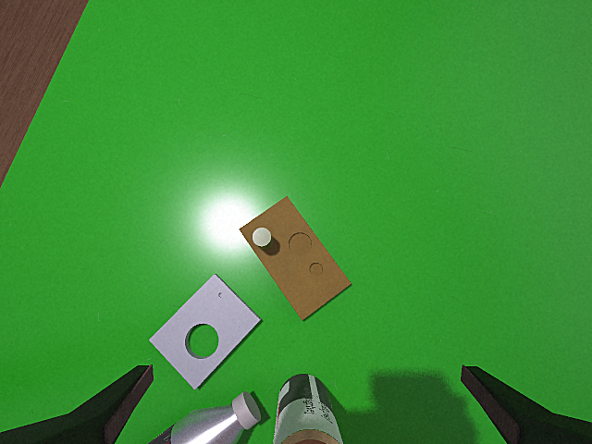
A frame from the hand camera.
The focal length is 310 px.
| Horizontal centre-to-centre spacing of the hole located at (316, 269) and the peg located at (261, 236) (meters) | 0.07 |
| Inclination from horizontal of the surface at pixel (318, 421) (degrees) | 90 |
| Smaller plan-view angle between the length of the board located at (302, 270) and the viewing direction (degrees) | 39 |
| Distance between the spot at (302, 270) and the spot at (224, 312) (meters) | 0.10 |
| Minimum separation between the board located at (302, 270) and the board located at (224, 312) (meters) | 0.04 |
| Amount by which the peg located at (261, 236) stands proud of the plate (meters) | 0.03 |
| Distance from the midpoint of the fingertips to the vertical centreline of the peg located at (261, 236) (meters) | 0.08 |
